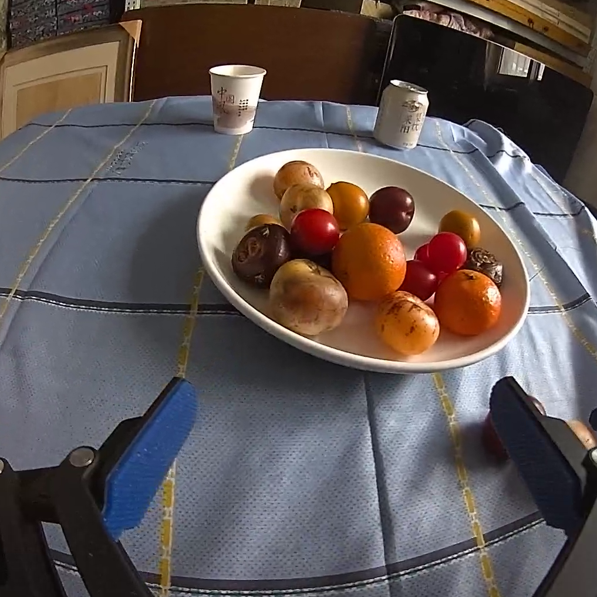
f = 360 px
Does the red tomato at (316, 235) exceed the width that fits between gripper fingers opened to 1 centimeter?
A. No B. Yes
B.
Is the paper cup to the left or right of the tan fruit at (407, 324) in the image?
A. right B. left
B.
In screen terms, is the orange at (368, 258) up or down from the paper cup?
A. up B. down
B.
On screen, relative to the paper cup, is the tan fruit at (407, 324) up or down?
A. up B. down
B.
